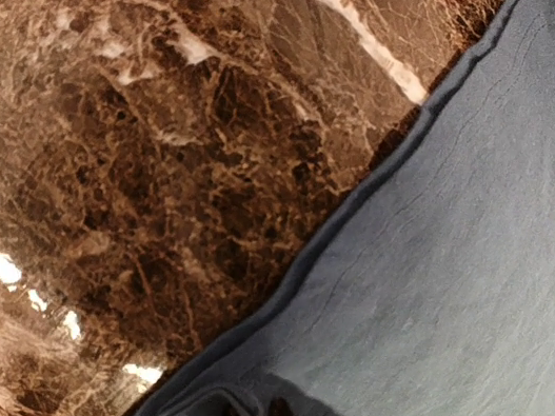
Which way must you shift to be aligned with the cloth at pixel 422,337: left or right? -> Right
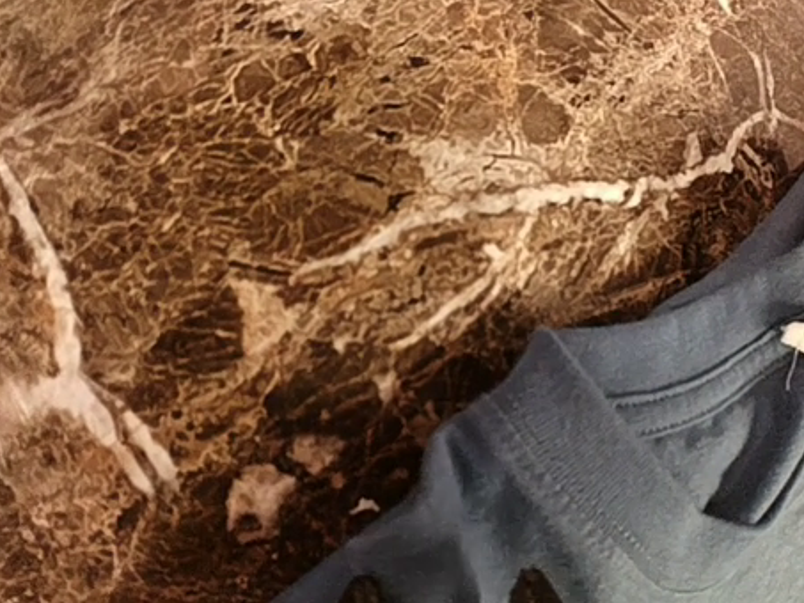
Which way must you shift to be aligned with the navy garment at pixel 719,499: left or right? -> Right
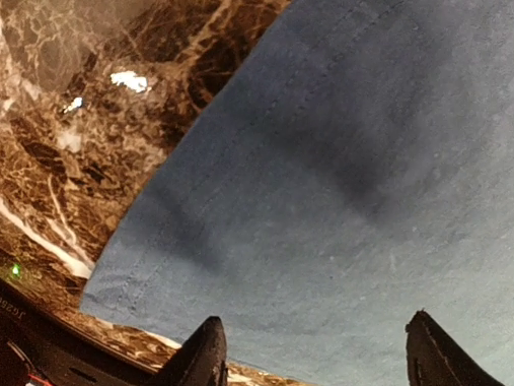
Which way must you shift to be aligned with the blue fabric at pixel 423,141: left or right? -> Right
